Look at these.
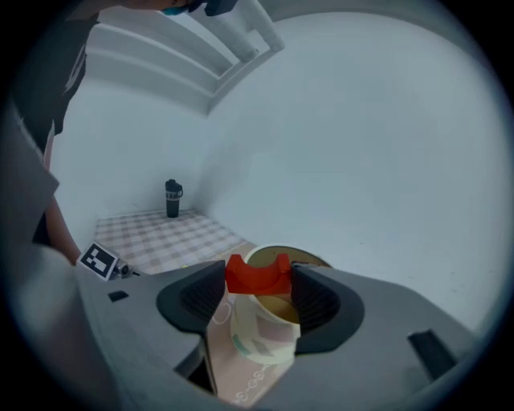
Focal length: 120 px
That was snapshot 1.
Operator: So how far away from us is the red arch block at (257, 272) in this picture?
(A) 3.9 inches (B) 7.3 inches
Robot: A
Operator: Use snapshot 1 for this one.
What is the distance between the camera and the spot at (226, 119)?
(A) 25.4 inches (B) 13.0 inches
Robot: A
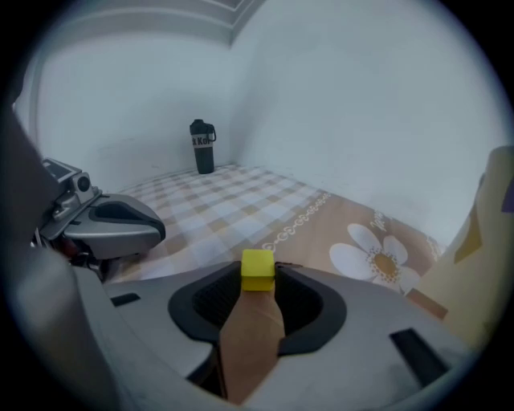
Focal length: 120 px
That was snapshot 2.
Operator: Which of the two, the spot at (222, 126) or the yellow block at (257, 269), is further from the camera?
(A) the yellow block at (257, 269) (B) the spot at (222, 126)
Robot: B
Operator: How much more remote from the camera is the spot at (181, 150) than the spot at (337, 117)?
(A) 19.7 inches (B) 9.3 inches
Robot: B
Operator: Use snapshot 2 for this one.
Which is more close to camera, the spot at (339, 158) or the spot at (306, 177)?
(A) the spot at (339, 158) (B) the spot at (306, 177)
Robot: A
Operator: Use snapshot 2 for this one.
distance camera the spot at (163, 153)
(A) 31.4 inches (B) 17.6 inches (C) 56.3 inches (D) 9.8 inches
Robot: B
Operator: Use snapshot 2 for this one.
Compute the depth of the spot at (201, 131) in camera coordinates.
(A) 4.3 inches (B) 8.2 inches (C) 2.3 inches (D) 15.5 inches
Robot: D
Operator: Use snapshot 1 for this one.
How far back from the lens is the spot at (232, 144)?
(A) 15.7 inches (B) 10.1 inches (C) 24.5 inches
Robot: C
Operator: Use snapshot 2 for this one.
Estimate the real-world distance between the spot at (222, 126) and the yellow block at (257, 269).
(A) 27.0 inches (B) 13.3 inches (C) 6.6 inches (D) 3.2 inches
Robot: A
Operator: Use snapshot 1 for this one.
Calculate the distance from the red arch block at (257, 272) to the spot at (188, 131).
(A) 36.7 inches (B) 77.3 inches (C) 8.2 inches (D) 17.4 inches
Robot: A
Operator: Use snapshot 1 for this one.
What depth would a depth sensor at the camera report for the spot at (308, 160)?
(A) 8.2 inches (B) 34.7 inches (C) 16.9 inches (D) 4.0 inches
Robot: C
